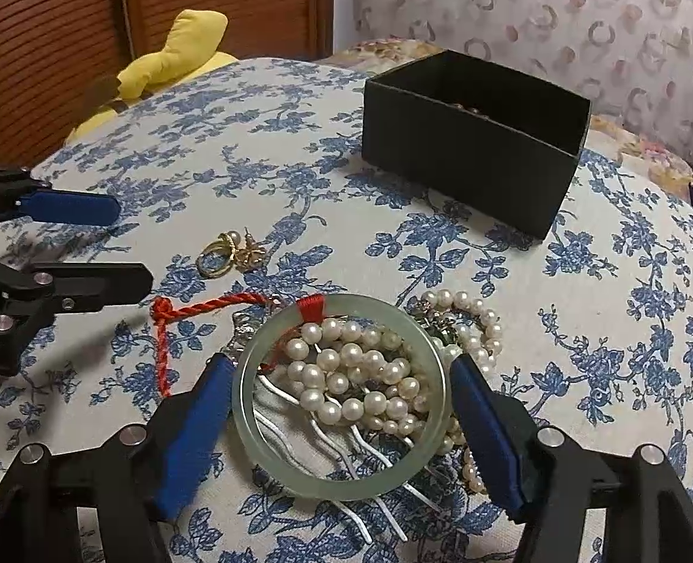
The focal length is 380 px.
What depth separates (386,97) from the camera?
19.5 centimetres

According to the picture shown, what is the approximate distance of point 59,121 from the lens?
1.978ft

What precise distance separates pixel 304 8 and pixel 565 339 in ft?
4.416

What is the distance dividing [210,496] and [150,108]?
1.170ft

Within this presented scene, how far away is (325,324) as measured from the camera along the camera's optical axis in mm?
132

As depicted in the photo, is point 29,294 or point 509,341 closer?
point 29,294

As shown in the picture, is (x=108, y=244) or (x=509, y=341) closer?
(x=509, y=341)

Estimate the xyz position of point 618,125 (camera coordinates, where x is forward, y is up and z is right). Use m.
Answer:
(1.490, 0.811, 1.450)

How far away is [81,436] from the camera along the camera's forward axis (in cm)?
11.6

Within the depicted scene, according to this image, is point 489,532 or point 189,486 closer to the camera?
point 189,486

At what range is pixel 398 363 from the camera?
127 millimetres

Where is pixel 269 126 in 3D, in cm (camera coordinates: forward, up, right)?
(27.5, 12.2, -6.1)

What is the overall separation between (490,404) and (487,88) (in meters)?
0.267

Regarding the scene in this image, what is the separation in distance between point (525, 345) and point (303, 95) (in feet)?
0.947

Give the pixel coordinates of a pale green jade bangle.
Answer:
[339, 479]

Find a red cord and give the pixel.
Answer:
[197,307]

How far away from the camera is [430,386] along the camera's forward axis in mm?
121

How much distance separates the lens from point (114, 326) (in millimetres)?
152

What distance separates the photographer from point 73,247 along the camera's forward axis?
18.5 centimetres
